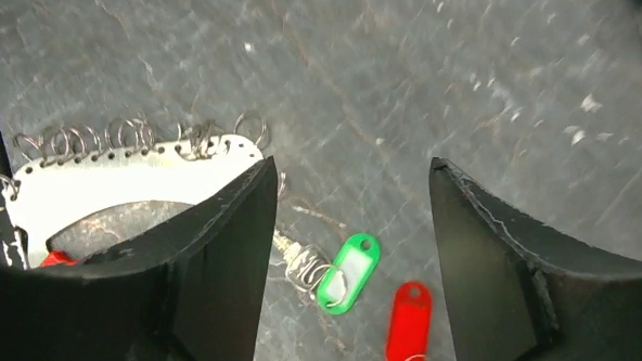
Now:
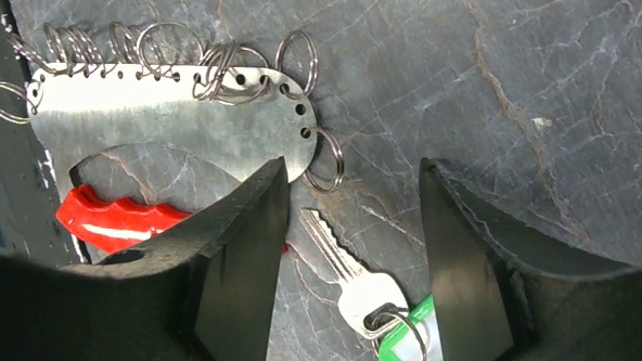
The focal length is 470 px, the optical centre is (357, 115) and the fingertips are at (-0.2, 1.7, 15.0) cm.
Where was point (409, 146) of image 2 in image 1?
[317, 166]
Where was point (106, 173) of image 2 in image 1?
[83, 237]
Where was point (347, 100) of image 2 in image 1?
[279, 147]
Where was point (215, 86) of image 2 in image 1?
[194, 151]
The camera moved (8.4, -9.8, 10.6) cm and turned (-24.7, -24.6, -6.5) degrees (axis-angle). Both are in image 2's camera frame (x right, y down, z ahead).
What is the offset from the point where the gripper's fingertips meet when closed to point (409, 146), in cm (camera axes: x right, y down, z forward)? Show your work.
Match in image 1: (317, 166)
Lens distortion: small
With the camera's turn undone = (317, 166) rotated by (24.7, 24.6, 6.5) degrees = (539, -41)
Shift in y = -41 - 146 = -187 px
Pixels from centre = -41 - 115 = -156 px
Depth = (focal length · move down - pixels from centre · move ahead) / shift = (470 · (-9.8) - (-156) · 10.6) / (-187) = (-4606 - (-1653.6)) / (-187) = -2952.4 / (-187) = 15.8 cm
Right of the camera = (x - centre x) · depth / focal length = (409 - 357) · 15.8 / 470 = 1.7 cm
Down from the camera = (y - centre y) · depth / focal length = (146 - 115) · 15.8 / 470 = 1.0 cm
Offset = (right, down, depth) - fingertips = (1.7, 1.0, 15.8) - (-0.2, 1.7, 15.0) = (1.9, -0.7, 0.8) cm
If I closed now, would that point be between the fingertips? maybe
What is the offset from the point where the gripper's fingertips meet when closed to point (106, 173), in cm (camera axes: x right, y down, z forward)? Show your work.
Match in image 1: (83, 237)
Lens distortion: small
With the camera's turn undone = (83, 237) rotated by (24.7, 24.6, 6.5) degrees = (314, 9)
Shift in x = 314 - 106 = 208 px
Pixels from centre = 314 - 357 = -43 px
Depth = (focal length · move right - pixels from centre · move ahead) / shift = (470 · 8.4 - (-43) · 10.6) / 208 = (3948 - (-455.8)) / 208 = 4403.8 / 208 = 21.2 cm
Right of the camera = (x - centre x) · depth / focal length = (106 - 357) · 21.2 / 470 = -11.3 cm
Down from the camera = (y - centre y) · depth / focal length = (173 - 115) · 21.2 / 470 = 2.6 cm
Offset = (right, down, depth) - fingertips = (-11.3, 2.6, 21.2) - (-0.2, 1.7, 15.0) = (-11.1, 0.9, 6.2) cm
If I closed now, would that point be between the fingertips? no
